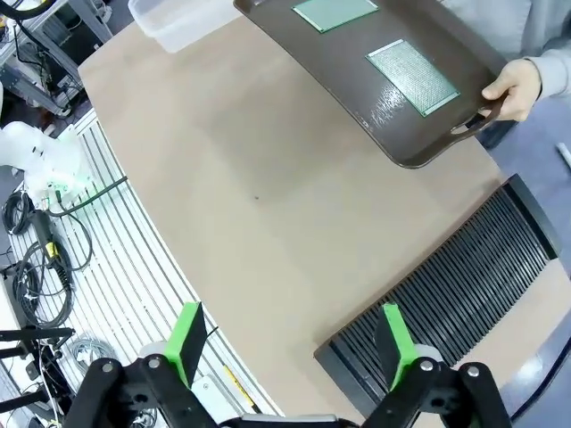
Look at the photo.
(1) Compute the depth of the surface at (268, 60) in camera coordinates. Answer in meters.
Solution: 0.602m
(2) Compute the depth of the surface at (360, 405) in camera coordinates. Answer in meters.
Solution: 0.435m
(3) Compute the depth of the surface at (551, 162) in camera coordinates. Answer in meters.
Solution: 1.339m
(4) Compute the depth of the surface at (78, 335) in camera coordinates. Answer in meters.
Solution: 0.682m
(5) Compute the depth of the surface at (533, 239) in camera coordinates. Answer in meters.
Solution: 0.470m
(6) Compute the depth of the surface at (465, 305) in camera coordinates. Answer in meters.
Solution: 0.469m
